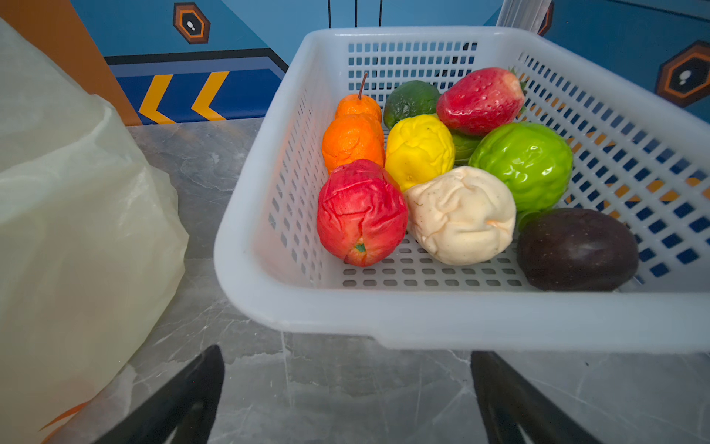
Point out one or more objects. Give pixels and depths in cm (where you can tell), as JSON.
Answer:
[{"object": "white basket", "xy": [422, 319], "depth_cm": 7.7}, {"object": "fruit", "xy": [440, 168]}, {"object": "bag", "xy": [69, 230], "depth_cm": 11.1}]

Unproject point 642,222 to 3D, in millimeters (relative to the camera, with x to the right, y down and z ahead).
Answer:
(194, 5, 164)

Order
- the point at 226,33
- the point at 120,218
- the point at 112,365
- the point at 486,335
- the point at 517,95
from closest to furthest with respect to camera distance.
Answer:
the point at 486,335 → the point at 120,218 → the point at 112,365 → the point at 517,95 → the point at 226,33

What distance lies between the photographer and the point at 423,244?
0.188 m

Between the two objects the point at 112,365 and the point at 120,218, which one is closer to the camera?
the point at 120,218

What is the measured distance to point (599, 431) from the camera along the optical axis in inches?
5.52

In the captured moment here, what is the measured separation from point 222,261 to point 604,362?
0.237m

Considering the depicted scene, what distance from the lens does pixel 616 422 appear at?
0.143 m

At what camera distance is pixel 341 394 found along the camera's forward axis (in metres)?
0.153

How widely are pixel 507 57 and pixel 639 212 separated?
8.92 inches

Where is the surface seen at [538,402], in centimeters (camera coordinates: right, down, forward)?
(5.0, 4.6, 6.5)

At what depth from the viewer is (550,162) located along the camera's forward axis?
18.2cm

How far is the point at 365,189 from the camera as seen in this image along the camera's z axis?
163 mm

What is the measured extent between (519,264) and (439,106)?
14.3 cm

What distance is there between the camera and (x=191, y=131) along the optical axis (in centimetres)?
36.4

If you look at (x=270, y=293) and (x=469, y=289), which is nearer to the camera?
(x=270, y=293)

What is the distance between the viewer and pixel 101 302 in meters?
0.138

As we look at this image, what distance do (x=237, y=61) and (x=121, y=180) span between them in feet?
1.044
